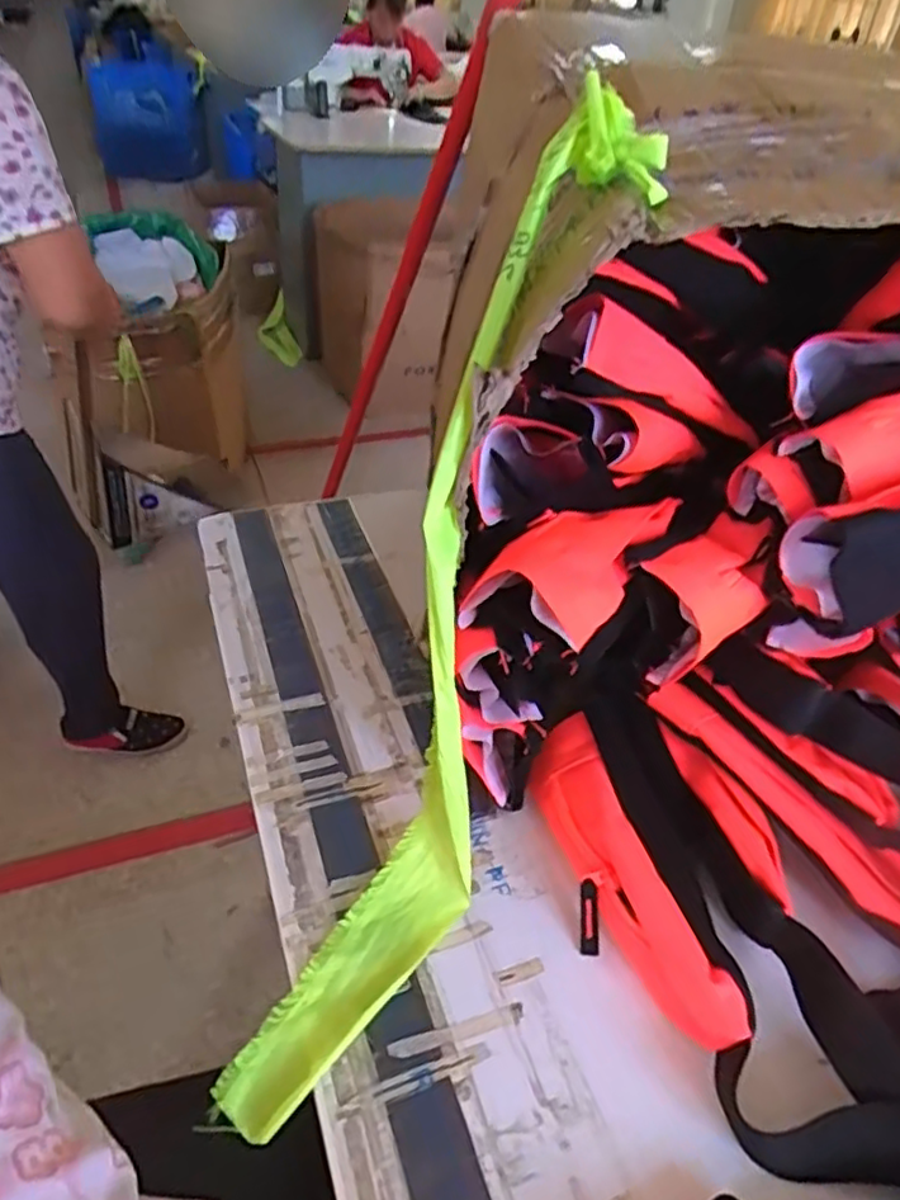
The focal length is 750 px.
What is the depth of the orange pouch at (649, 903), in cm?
49.7
